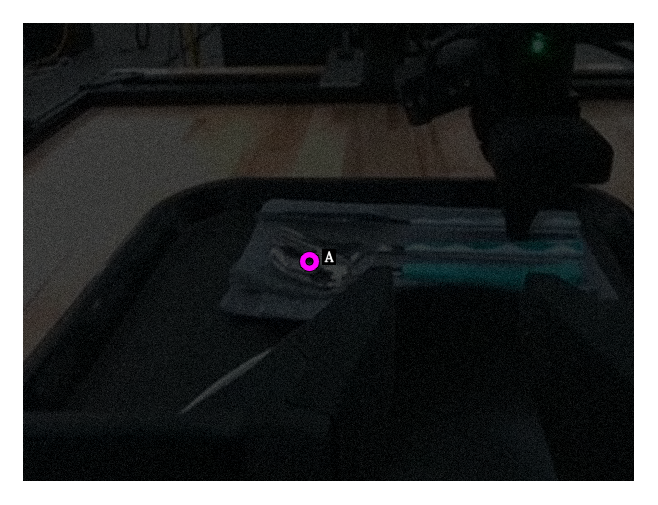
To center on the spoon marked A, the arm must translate left.
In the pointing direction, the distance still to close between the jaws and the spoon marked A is 246 millimeters.
